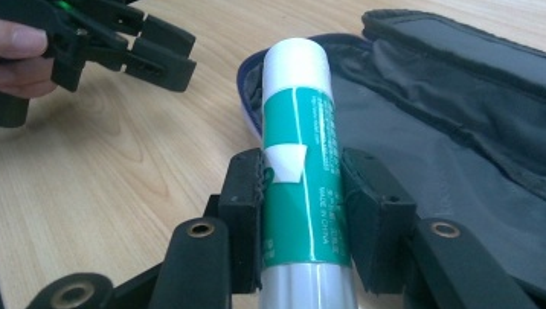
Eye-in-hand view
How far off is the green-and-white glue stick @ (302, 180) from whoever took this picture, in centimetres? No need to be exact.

9 centimetres.

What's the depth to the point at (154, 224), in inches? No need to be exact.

8 inches.

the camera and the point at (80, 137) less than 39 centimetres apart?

Yes.

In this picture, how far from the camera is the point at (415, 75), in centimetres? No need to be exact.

24 centimetres.

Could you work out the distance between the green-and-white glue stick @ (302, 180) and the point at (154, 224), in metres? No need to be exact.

0.14 metres.

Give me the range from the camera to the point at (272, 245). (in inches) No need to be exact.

3 inches.

